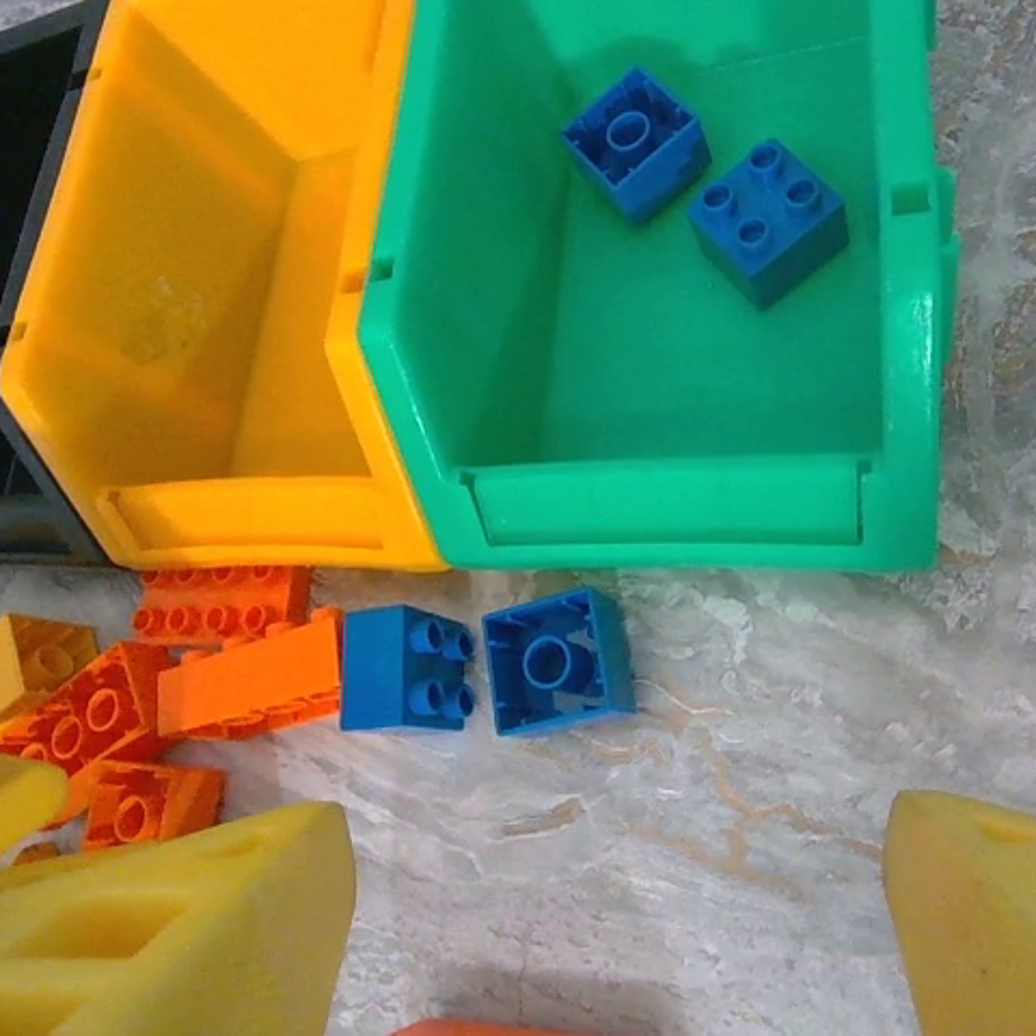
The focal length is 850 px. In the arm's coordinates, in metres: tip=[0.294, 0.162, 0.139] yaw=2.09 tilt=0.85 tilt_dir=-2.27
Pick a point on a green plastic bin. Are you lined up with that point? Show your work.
Green plastic bin: pixel (898, 324)
Spot straight below the gripper: (809, 825)
Offset right in the picture ≈ 0.038 m
Offset up in the picture ≈ 0.084 m
Picture right, in the arm's axes = (cos(yaw), sin(yaw)) = (cos(2.09), sin(2.09)) = (-0.496, 0.868)
Picture up, in the arm's axes = (-sin(yaw), cos(yaw)) = (-0.868, -0.496)
Move = offset right * picture right + offset up * picture up = 0.038 * (-0.496, 0.868) + 0.084 * (-0.868, -0.496) = (-0.092, -0.009) m
New position = tip + move = (0.294, 0.162) + (-0.092, -0.009) = (0.202, 0.153) m
Length of the move = sqrt((-0.092)^2 + (-0.009)^2) = 0.092 m
Lined up (within 0.02 m)? 0.092 >= 0.02, so no
